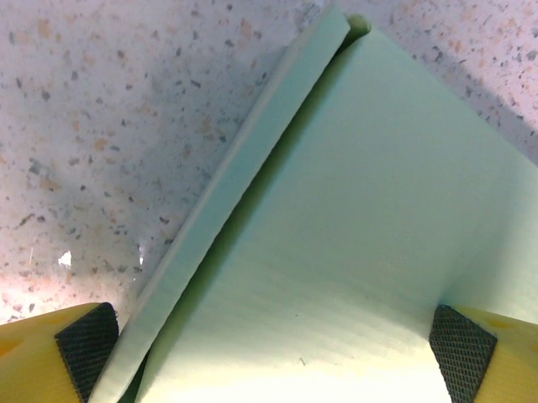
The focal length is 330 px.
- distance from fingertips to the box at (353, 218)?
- 3.9 cm.
